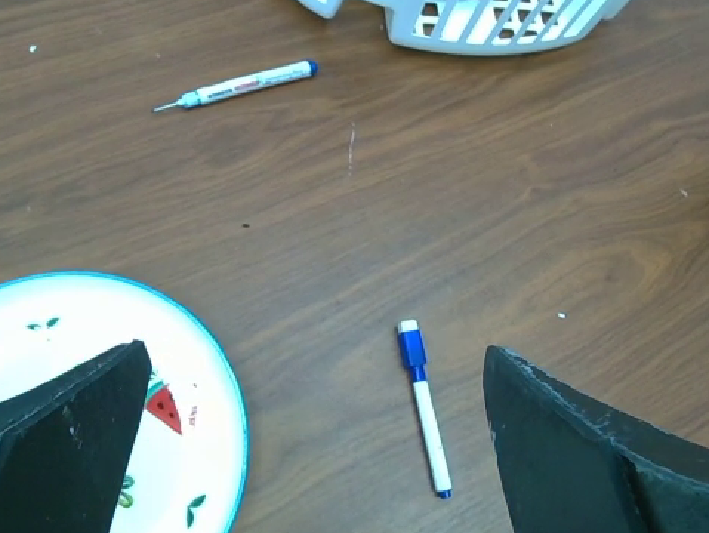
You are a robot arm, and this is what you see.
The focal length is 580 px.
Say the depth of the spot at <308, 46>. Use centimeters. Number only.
45.4
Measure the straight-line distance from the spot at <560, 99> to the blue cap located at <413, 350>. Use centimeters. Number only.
25.9
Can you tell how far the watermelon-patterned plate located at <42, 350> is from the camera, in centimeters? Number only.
33.5
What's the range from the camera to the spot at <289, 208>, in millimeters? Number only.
404
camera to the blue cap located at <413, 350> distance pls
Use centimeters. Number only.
37.2
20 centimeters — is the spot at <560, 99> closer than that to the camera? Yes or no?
No.
